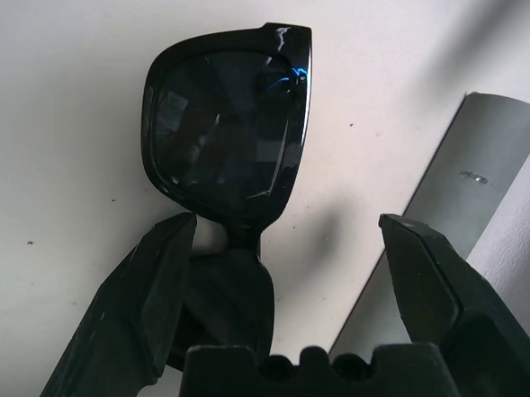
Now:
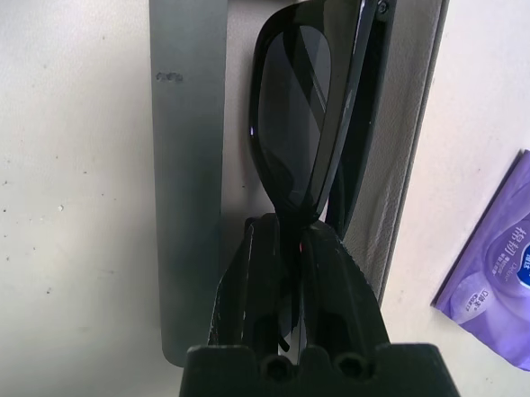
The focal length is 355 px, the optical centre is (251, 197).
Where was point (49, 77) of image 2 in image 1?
[389, 140]
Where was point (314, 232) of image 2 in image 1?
on the gripper
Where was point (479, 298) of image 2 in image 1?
out of view
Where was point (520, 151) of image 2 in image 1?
out of view
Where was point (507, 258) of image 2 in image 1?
out of view
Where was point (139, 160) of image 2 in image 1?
hidden
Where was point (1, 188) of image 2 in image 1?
[314, 207]
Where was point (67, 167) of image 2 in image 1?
[359, 207]
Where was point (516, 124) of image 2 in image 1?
out of view
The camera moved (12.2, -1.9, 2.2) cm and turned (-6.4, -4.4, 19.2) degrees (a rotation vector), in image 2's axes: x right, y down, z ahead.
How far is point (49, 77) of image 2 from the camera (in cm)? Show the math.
Same point in image 1: (389, 140)
Lens distortion: small
Corrected for the turn = (389, 140) rotated by (6.4, 4.4, -19.2) degrees = (391, 46)
Shift in x = 391 − 49 = 342 px
Pixels from centre = 391 − 251 = 140 px
Depth = (focal length × move right − pixels from centre × move ahead) ÷ shift = (355 × 12.2 − 140 × 2.2) ÷ 342 = (4331 − 308) ÷ 342 = 4023 ÷ 342 = 11.8 cm
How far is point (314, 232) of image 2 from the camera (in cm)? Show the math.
Same point in image 1: it moves with the camera, so can't triangulate
Estimated depth ≈ 10.5 cm
